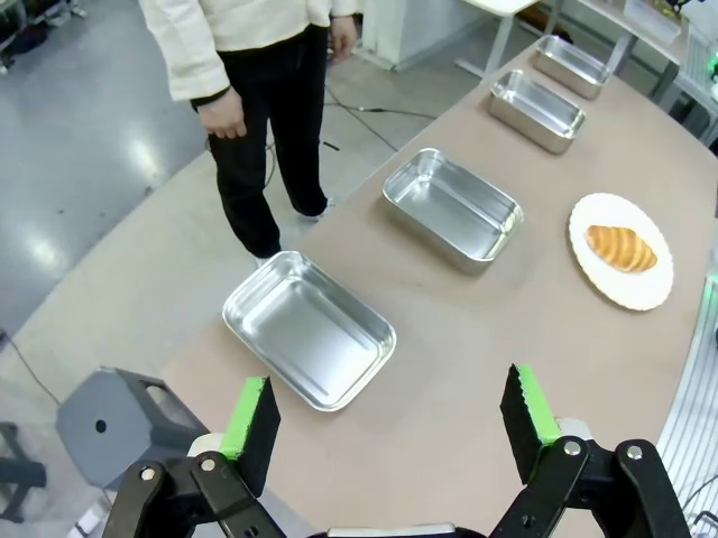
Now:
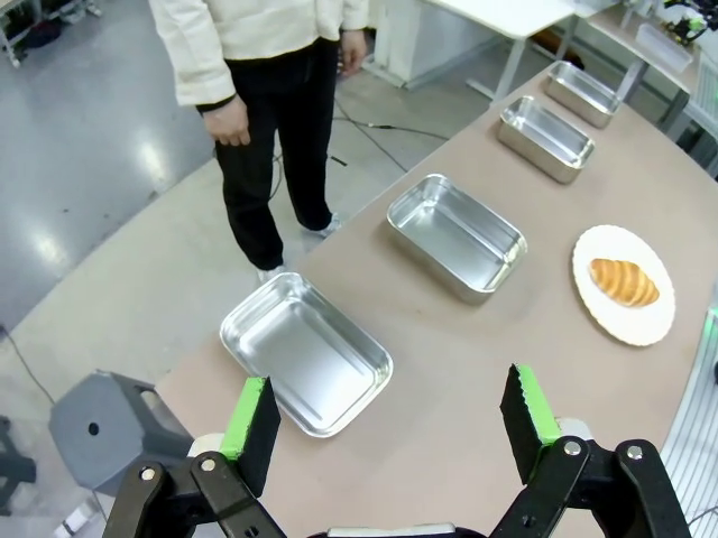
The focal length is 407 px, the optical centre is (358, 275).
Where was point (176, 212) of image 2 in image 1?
[172, 206]
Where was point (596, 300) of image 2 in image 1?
[594, 267]
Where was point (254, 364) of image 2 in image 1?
[258, 344]
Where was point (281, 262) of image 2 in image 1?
[278, 249]
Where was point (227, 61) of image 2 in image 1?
[219, 53]
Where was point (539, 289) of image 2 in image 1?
[537, 258]
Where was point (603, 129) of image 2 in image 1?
[593, 100]
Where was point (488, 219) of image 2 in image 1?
[484, 190]
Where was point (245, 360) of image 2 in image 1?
[249, 340]
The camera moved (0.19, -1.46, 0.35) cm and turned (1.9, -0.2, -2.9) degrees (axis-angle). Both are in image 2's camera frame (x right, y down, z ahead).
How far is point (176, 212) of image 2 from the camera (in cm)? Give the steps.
Match in image 1: (172, 206)
Lens distortion: too large to triangulate
Depth by eye ≈ 169.7 cm
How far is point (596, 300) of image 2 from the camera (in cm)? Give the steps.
Match in image 1: (594, 267)
Lens distortion: too large to triangulate
Depth by eye ≈ 55.3 cm
